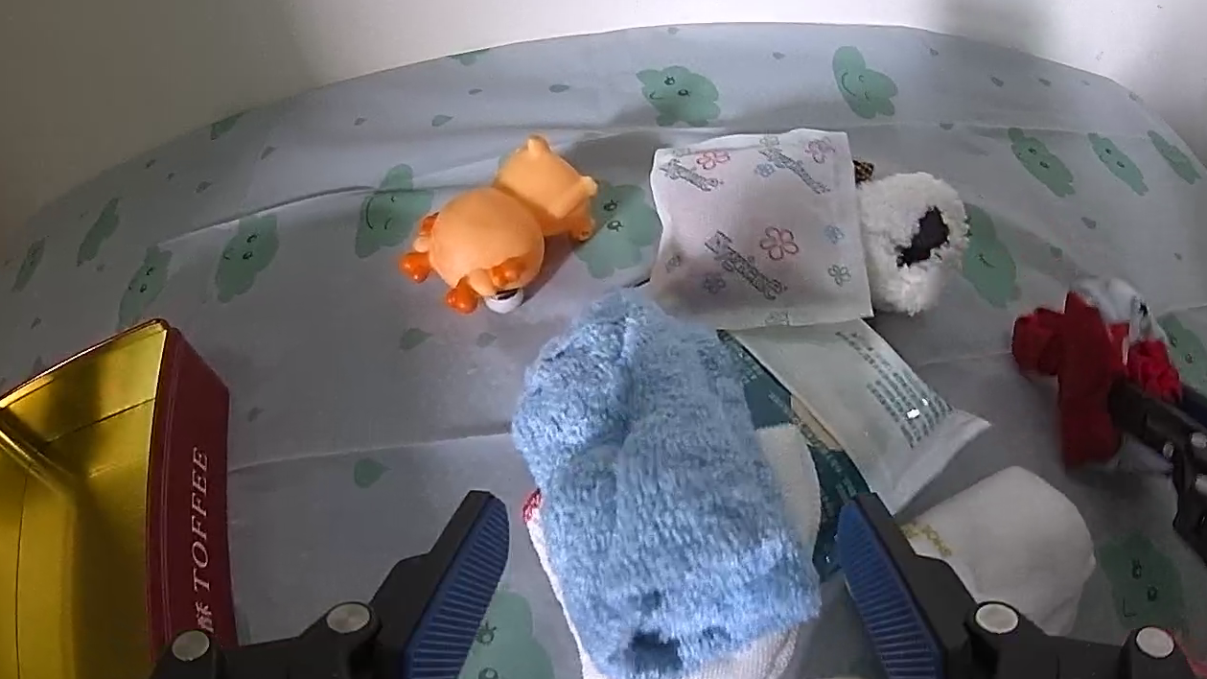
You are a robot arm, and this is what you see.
A straight line from the white plush at 892,202 to the orange toy at 481,242 would be 16.2 cm long.
From the viewpoint of this photo, the white plush at 892,202 is 21.8 cm away.
The real width of the fluffy blue towel is roughly 5.7 cm.
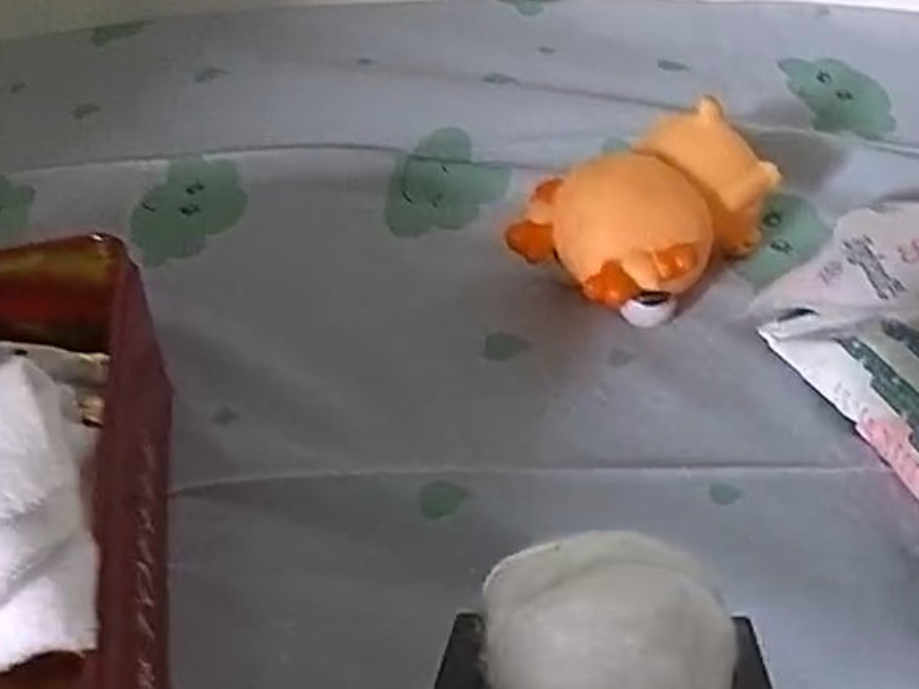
From the viewpoint of this photo, the orange toy is 27.6 cm away.
The real width of the orange toy is roughly 4.6 cm.
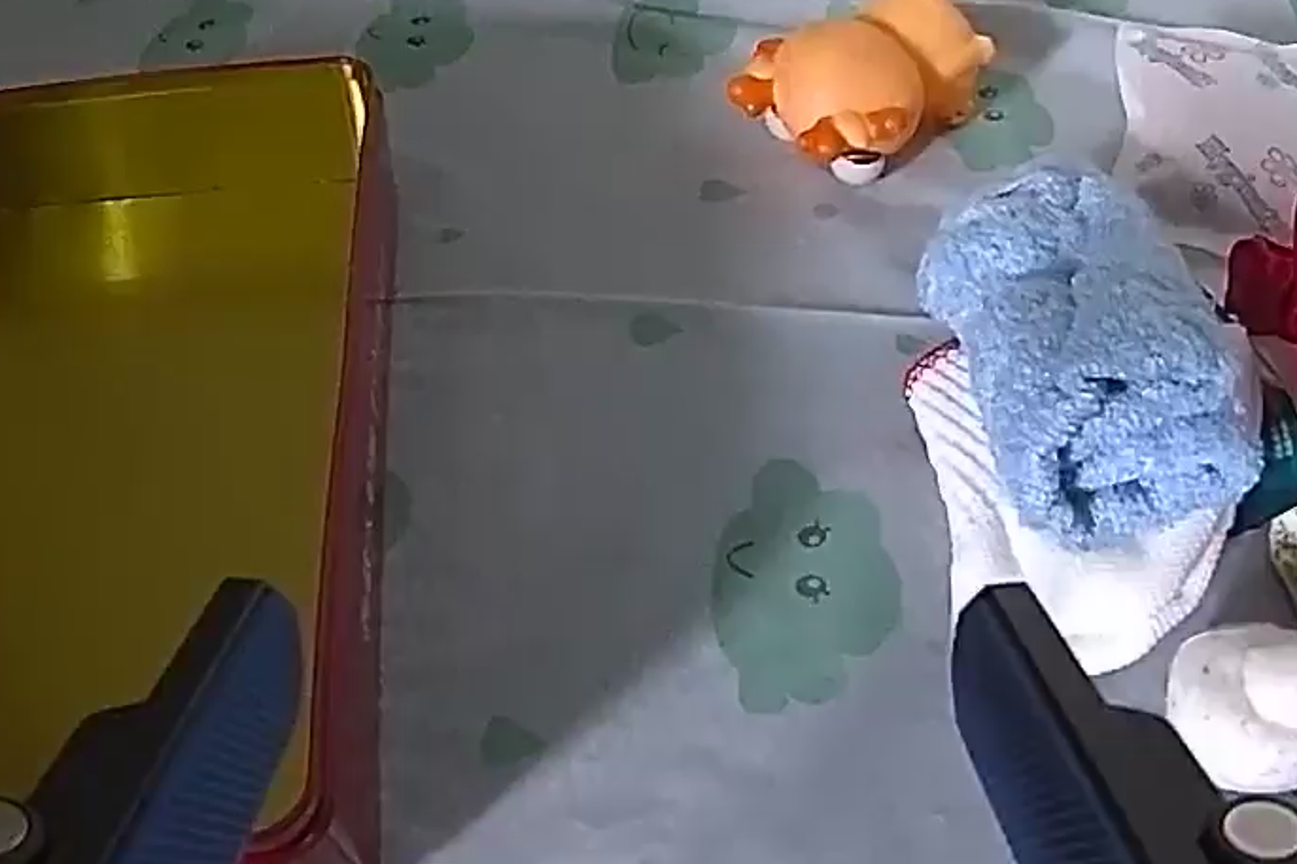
From the viewpoint of this photo, the orange toy at 847,87 is 34.2 cm away.
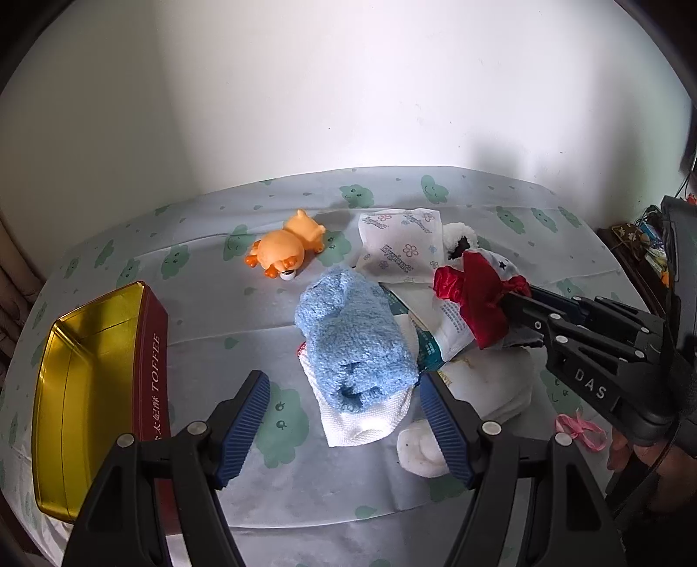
From the viewpoint of this photo, the orange toy is 24.9 cm away.
